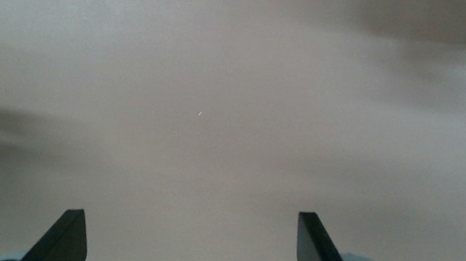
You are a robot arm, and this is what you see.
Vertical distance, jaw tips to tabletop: 39.9 centimetres
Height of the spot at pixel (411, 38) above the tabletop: 0.0 centimetres
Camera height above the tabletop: 55.7 centimetres
